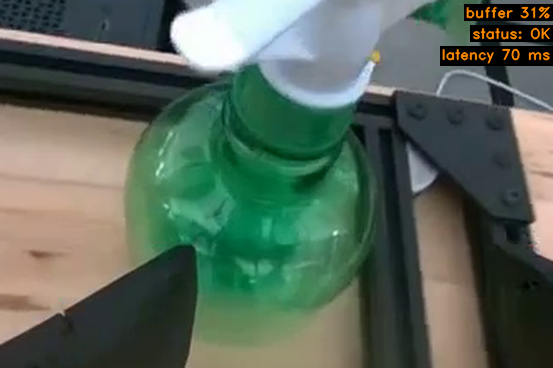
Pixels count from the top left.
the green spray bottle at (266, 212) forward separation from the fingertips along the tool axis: 49 mm
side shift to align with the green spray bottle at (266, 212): left by 19 mm
